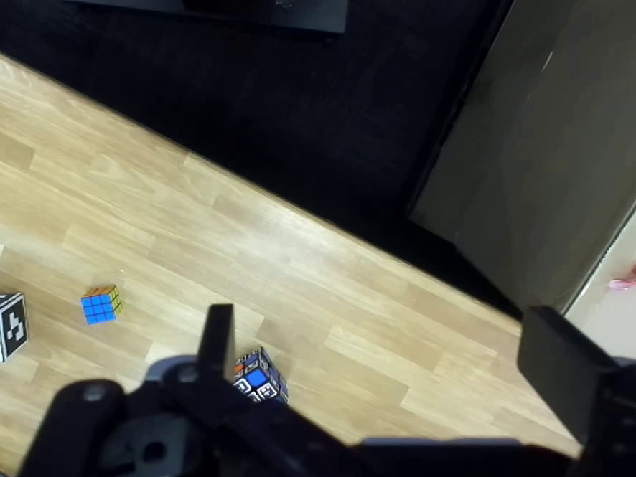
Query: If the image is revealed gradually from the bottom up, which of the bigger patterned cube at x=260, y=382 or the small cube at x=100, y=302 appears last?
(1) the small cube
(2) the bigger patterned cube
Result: (1)
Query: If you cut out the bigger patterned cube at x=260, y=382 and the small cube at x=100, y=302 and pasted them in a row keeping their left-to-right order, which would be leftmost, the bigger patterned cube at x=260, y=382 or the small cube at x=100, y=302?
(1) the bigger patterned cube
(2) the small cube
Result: (2)
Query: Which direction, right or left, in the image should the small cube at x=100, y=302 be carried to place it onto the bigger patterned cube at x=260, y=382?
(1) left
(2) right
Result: (2)
